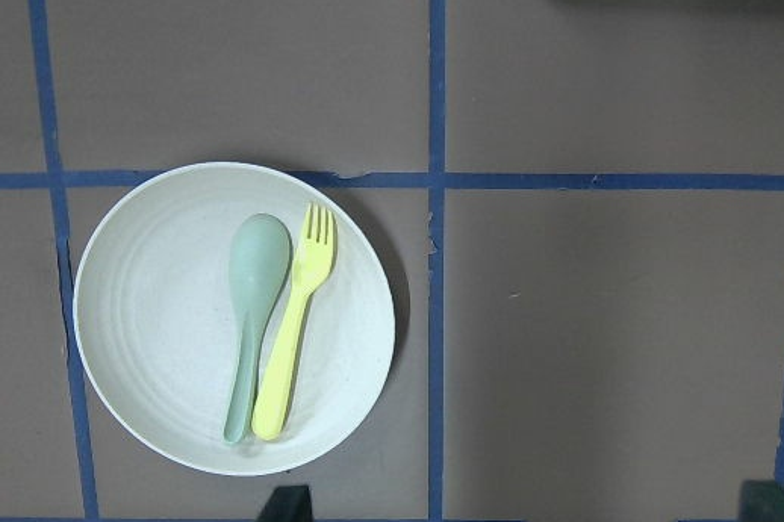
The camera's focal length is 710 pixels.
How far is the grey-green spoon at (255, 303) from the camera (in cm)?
46.1
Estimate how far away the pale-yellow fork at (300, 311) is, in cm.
45.9
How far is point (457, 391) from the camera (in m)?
0.473
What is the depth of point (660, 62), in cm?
42.8
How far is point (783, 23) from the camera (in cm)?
42.4
